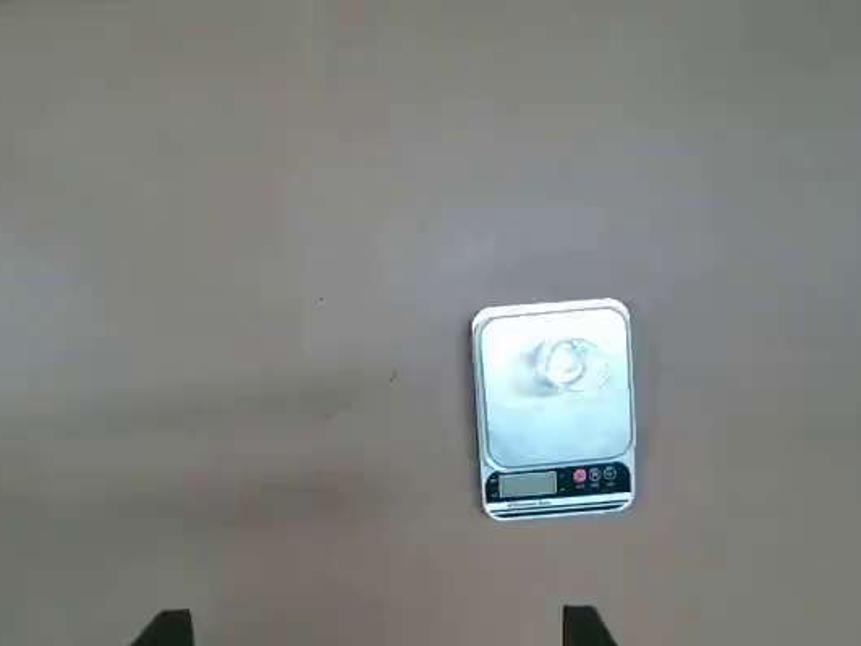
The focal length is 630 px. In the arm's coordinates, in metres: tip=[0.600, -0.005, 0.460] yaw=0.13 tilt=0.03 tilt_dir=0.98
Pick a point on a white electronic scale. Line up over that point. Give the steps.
White electronic scale: at (552, 413)
Where the gripper would land: (403, 402)
Gap right in the picture ≈ 0.138 m
Gap up in the picture ≈ -0.008 m
Picture right, in the arm's axes = (cos(yaw), sin(yaw)) = (cos(0.13), sin(0.13)) = (0.992, 0.130)
Picture up, in the arm's axes = (-sin(yaw), cos(yaw)) = (-0.130, 0.992)
Move = gap right * picture right + gap up * picture up = 0.138 * (0.992, 0.130) + (-0.008) * (-0.130, 0.992) = (0.138, 0.010) m
Goal = tip + move = (0.600, -0.005) + (0.138, 0.010) = (0.738, 0.005) m
Distance to move = sqrt(0.138^2 + 0.010^2) = 0.138 m
Already lined up (within 0.02 m)? 0.138 >= 0.02, so no
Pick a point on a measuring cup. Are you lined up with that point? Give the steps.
Measuring cup: at (567, 363)
Where the gripper would land: (403, 402)
Gap right in the picture ≈ 0.149 m
Gap up in the picture ≈ 0.038 m
Picture right, in the arm's axes = (cos(yaw), sin(yaw)) = (cos(0.13), sin(0.13)) = (0.992, 0.130)
Picture up, in the arm's axes = (-sin(yaw), cos(yaw)) = (-0.130, 0.992)
Move = gap right * picture right + gap up * picture up = 0.149 * (0.992, 0.130) + 0.038 * (-0.130, 0.992) = (0.143, 0.057) m
Goal = tip + move = (0.600, -0.005) + (0.143, 0.057) = (0.743, 0.052) m
Distance to move = sqrt(0.143^2 + 0.057^2) = 0.154 m
Lined up (within 0.02 m)? 0.154 >= 0.02, so no
